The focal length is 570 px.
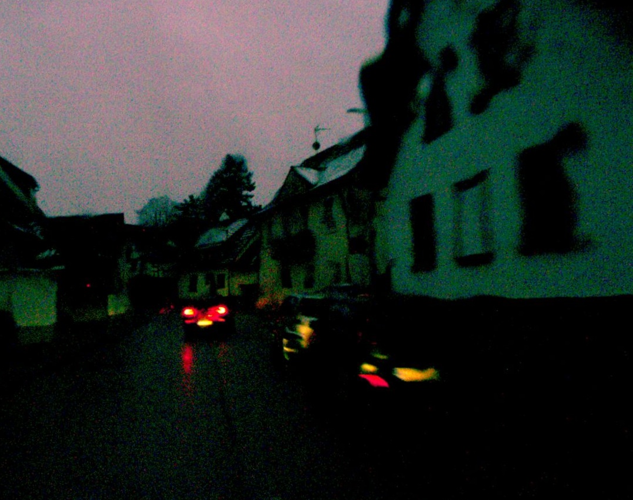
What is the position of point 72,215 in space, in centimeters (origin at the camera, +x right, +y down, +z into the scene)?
(-1306, -191, 2861)

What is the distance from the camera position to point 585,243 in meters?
8.92

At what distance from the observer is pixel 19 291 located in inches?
570

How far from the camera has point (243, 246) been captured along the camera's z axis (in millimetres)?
53721

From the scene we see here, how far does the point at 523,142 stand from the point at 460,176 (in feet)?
6.84

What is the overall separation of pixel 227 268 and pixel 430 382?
155 ft

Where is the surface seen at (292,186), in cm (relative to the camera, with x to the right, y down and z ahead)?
(-189, -392, 3704)

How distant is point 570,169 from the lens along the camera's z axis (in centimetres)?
917

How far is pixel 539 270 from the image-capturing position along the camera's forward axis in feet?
32.5

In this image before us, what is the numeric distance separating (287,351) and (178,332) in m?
7.78

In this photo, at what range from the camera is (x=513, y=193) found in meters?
10.6

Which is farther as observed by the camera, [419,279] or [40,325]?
[40,325]

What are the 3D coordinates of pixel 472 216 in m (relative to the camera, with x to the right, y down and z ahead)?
(2.77, -0.58, 11.95)

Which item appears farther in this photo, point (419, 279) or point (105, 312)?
point (105, 312)

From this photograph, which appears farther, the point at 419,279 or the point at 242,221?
the point at 242,221

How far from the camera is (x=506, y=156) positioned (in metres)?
10.8

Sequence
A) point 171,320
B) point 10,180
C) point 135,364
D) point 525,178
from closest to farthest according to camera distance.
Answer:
point 525,178
point 135,364
point 171,320
point 10,180

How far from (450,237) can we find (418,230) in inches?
71.1

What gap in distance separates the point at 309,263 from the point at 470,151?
23191 millimetres

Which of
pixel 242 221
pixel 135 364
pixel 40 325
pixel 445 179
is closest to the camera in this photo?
pixel 135 364

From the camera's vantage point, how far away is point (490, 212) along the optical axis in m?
11.3

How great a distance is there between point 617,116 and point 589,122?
1.69 ft

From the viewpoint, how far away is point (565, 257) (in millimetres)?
9322
